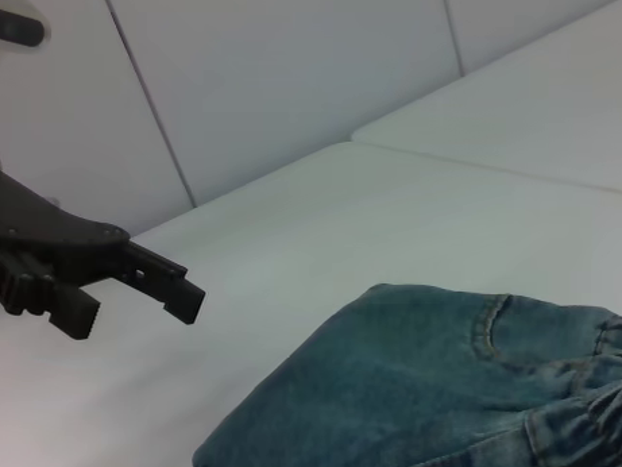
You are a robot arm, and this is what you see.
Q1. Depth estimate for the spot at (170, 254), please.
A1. ~0.848 m

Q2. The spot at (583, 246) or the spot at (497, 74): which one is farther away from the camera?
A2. the spot at (497, 74)

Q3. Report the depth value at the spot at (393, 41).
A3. ~1.038 m

